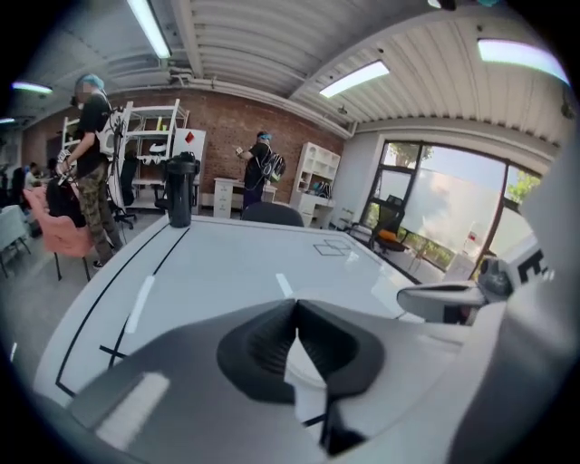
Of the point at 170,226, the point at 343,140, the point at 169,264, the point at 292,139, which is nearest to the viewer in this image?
the point at 169,264

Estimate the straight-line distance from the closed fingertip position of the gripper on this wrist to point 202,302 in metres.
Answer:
0.17

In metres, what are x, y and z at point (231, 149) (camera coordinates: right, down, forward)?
(-1.316, -1.726, 2.452)

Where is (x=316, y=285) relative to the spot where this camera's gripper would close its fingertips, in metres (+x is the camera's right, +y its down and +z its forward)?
(0.040, 0.063, 0.173)

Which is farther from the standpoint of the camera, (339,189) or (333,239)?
(339,189)

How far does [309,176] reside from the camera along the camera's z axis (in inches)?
124.95

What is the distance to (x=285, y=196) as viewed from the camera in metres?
3.40

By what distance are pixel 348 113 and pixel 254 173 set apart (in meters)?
2.73

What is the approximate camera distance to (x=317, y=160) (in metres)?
3.03

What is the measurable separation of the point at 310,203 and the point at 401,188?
2.03 m

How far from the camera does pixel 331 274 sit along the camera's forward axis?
13.06 inches

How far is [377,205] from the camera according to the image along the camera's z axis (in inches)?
118.73

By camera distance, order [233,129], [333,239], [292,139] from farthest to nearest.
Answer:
1. [292,139]
2. [233,129]
3. [333,239]

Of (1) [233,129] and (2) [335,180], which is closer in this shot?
(1) [233,129]

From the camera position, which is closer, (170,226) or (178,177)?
(178,177)

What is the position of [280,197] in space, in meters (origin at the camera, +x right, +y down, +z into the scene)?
(-0.355, -0.869, 3.366)

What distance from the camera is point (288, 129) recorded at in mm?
2712

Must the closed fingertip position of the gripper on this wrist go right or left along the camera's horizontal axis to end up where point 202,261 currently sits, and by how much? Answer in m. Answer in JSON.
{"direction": "left", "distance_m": 0.202}

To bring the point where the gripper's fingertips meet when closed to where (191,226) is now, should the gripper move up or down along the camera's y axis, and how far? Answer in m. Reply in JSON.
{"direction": "up", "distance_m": 0.070}

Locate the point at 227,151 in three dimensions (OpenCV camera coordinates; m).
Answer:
(-1.391, -1.668, 2.450)

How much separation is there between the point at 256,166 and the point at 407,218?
292.5cm

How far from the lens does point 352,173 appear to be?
3.12m

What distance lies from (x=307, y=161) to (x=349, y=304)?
328.2cm

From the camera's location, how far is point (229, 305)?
186 mm

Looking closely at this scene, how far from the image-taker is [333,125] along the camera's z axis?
264.6 cm

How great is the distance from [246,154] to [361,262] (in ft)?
6.74

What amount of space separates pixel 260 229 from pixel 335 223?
325.5 cm
